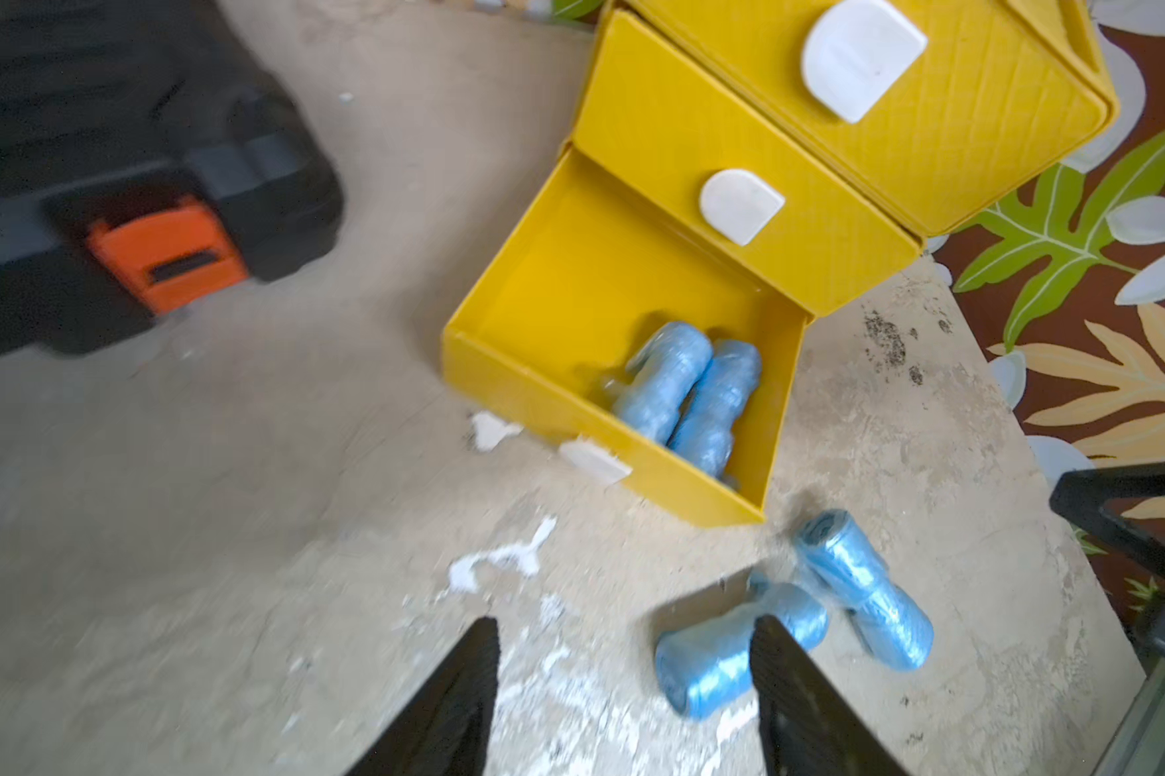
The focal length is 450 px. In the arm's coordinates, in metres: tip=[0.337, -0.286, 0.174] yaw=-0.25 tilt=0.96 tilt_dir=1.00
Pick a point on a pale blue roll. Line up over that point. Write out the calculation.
Pale blue roll: at (704, 653)
Spot straight below the gripper: (504, 619)
Error right in the image ≈ 0.097 m
Error up in the image ≈ -0.016 m
Image right, in the arm's axes = (cos(yaw), sin(yaw)) = (cos(-0.25), sin(-0.25)) = (0.969, -0.247)
Image up, in the arm's axes = (-sin(yaw), cos(yaw)) = (0.247, 0.969)
Move = error right · image right + error up · image up = 0.097 · (0.969, -0.247) + (-0.016) · (0.247, 0.969) = (0.090, -0.039) m
New position = tip + move = (0.337, -0.286) + (0.090, -0.039) = (0.427, -0.325) m
Distance to move = √(0.090² + (-0.039)²) = 0.098 m
Lined up already (within 0.02 m)? 0.098 ≥ 0.02, so no
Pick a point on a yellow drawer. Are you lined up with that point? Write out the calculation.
Yellow drawer: at (664, 125)
Spot straight below the gripper: (504, 619)
Error right in the image ≈ 0.034 m
Error up in the image ≈ 0.209 m
Image right, in the arm's axes = (cos(yaw), sin(yaw)) = (cos(-0.25), sin(-0.25)) = (0.969, -0.247)
Image up, in the arm's axes = (-sin(yaw), cos(yaw)) = (0.247, 0.969)
Move = error right · image right + error up · image up = 0.034 · (0.969, -0.247) + 0.209 · (0.247, 0.969) = (0.085, 0.194) m
New position = tip + move = (0.337, -0.286) + (0.085, 0.194) = (0.422, -0.092) m
Distance to move = √(0.085² + 0.194²) = 0.212 m
Lined up (within 0.02 m)? 0.212 ≥ 0.02, so no
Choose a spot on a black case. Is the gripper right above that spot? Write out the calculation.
Black case: at (142, 111)
Spot straight below the gripper: (504, 619)
Error right in the image ≈ -0.165 m
Error up in the image ≈ 0.166 m
Image right, in the arm's axes = (cos(yaw), sin(yaw)) = (cos(-0.25), sin(-0.25)) = (0.969, -0.247)
Image up, in the arm's axes = (-sin(yaw), cos(yaw)) = (0.247, 0.969)
Move = error right · image right + error up · image up = -0.165 · (0.969, -0.247) + 0.166 · (0.247, 0.969) = (-0.119, 0.202) m
New position = tip + move = (0.337, -0.286) + (-0.119, 0.202) = (0.218, -0.084) m
Distance to move = √((-0.119)² + 0.202²) = 0.234 m
Lined up (within 0.02 m)? 0.234 ≥ 0.02, so no
